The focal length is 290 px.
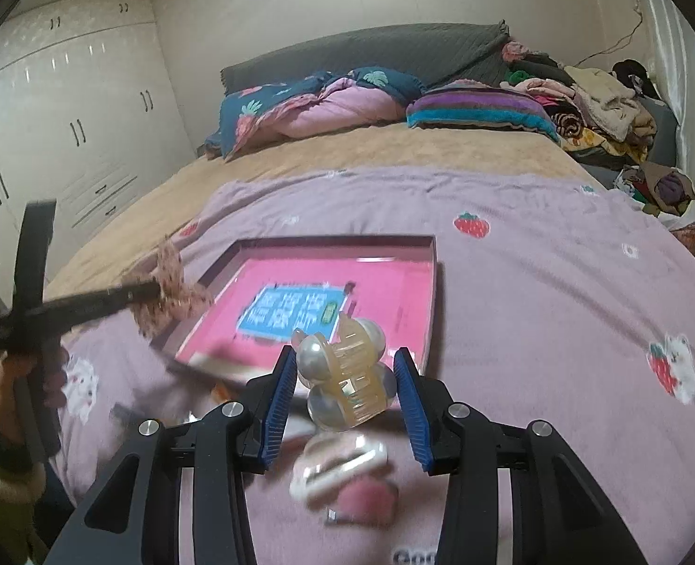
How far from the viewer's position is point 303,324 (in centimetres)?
31.8

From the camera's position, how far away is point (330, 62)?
5.217 feet

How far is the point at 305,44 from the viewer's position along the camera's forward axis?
1.572 meters

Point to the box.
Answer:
[428,298]

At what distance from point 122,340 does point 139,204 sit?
3.662ft

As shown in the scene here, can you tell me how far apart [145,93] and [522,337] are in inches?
120.98

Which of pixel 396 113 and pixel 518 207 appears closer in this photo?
pixel 518 207

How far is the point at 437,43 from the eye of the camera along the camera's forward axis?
1.339 meters

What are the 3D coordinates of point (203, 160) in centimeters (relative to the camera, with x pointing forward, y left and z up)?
(150.4, 88.6, 75.4)

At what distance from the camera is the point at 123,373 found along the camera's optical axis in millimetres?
294

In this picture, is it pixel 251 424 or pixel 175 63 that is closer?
pixel 251 424

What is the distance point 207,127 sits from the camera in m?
2.273

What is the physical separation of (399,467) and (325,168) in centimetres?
75.3

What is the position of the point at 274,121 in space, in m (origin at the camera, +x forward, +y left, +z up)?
(1.133, 0.328, 0.731)

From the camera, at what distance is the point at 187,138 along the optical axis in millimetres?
2356

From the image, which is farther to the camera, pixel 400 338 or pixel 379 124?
pixel 379 124

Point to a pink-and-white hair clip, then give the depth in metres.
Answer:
(343,468), 0.173 metres

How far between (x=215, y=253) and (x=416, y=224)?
34.6 centimetres

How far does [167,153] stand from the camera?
2.153m
